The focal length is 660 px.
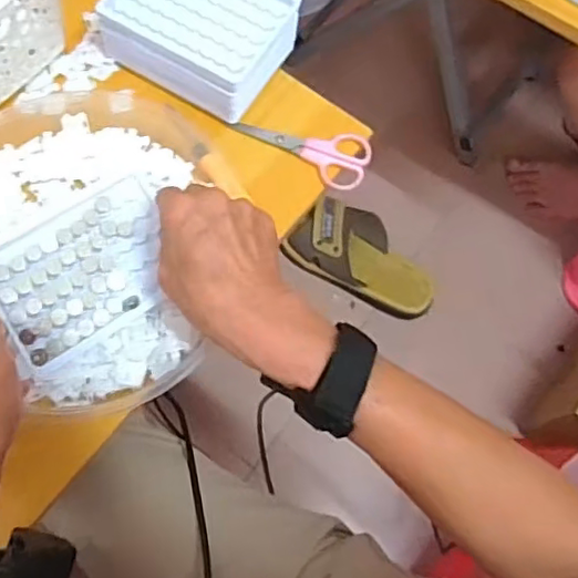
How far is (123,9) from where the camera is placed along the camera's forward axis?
1.564 ft

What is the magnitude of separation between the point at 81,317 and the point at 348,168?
0.758 ft

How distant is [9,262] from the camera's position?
42.7 cm

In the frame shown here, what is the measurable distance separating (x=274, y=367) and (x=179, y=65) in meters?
0.254

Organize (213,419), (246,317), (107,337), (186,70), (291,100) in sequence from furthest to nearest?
(213,419), (291,100), (186,70), (107,337), (246,317)

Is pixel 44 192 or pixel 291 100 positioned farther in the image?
pixel 291 100

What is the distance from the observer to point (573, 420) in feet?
2.846

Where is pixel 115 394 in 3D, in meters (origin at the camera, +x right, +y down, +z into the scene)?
(-0.114, 0.068, 0.430)

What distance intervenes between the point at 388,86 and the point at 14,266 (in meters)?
0.954

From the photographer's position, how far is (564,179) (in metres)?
1.144

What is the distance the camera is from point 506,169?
3.661ft

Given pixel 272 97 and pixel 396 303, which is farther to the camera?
pixel 396 303

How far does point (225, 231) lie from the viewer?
378mm

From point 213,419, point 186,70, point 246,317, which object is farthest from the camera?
point 213,419

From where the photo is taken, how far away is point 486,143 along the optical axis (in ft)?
3.691

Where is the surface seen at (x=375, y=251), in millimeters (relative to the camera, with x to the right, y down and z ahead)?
(127, -60, 1021)

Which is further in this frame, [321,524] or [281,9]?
[321,524]

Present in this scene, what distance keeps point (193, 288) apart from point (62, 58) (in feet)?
0.918

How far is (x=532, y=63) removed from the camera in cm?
114.8

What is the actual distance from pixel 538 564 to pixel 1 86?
0.469 meters

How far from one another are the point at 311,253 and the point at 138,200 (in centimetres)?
56.5

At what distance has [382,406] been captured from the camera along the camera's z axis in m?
0.362

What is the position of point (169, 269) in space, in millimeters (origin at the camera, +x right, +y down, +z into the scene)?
(-72, -12, 390)
